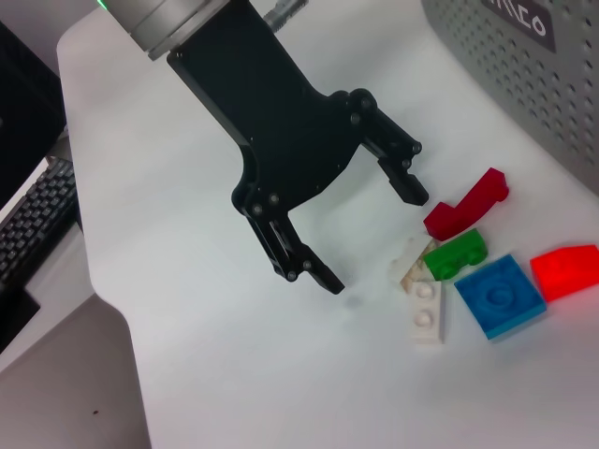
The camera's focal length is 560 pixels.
What's the camera's distance to point (35, 193), in millimeters? Answer in JSON. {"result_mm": 866}
Estimate depth: point (408, 94). (in millimeters) Answer in JSON. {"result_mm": 387}
Work out how far point (579, 382) is from the camera's viewpoint. (in millimeters) Answer in JSON. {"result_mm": 255}
Say the depth of point (234, 223). (in millimeters) Answer in JSON. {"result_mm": 397}
What's the range from the camera to point (343, 373), in millimeters? Answer in JSON. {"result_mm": 304}
When you look at this photo, can you tell me which of the two, point (455, 44) or point (424, 21), is positioned farther away from the camera that took it? Answer in JSON. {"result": "point (424, 21)"}
